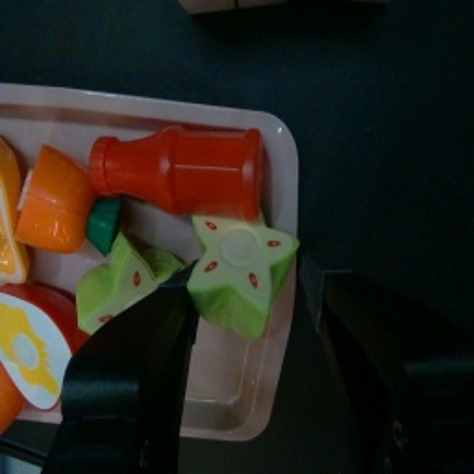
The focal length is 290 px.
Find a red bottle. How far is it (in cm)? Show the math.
Location: (178, 171)
Edges: (89, 167), (259, 175)
Size in the image = sqrt((259 - 89)^2 + (175 - 167)^2) = 170 px
True size ≈ 7.6 cm
Distance = focal length * true size / size in the image = 290 * 7.6 / 170 = 13.0 cm
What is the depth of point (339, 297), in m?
0.104
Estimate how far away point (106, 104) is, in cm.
13.1
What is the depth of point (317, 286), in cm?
12.5
